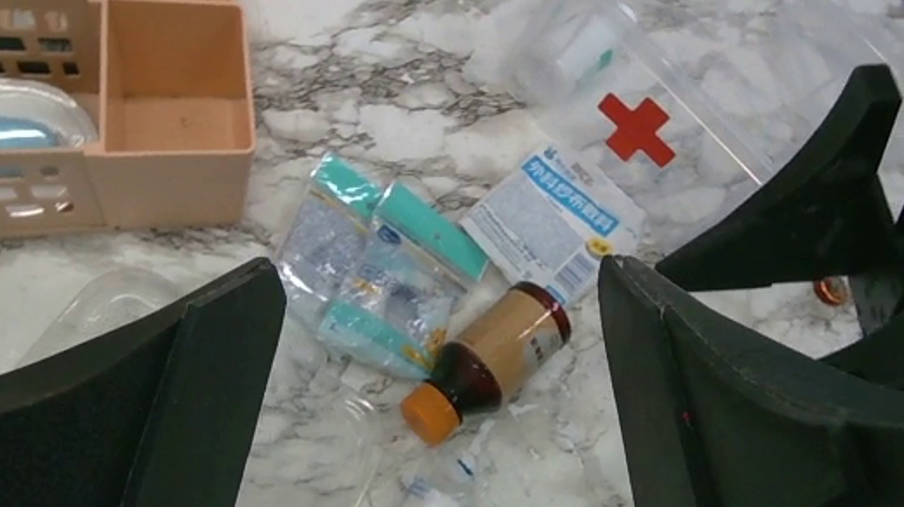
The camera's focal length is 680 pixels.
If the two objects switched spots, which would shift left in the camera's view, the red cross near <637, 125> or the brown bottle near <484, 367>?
the red cross
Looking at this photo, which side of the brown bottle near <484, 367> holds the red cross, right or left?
right
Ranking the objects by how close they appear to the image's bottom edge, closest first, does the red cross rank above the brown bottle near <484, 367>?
no
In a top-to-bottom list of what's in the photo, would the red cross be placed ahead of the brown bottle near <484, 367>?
yes
